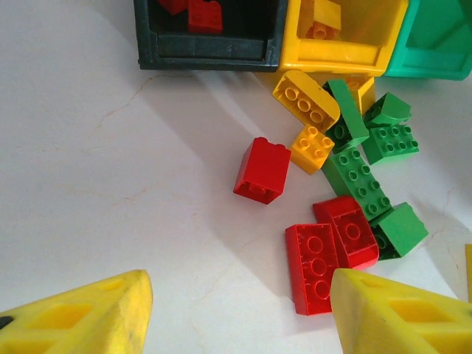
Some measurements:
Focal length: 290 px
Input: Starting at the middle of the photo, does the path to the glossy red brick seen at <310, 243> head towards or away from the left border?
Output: Away from.
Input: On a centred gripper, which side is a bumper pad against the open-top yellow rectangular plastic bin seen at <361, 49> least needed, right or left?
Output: Left.
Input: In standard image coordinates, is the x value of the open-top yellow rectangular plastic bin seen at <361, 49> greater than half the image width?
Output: Yes.
